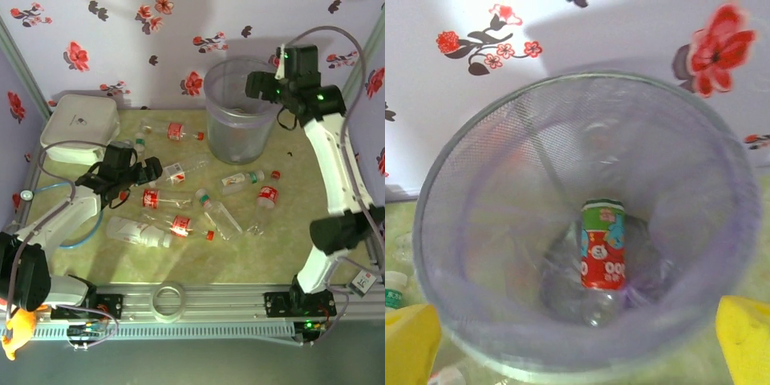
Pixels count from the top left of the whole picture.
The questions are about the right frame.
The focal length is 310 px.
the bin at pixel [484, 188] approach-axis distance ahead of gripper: 8.6in
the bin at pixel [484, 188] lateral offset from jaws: left 3.5in
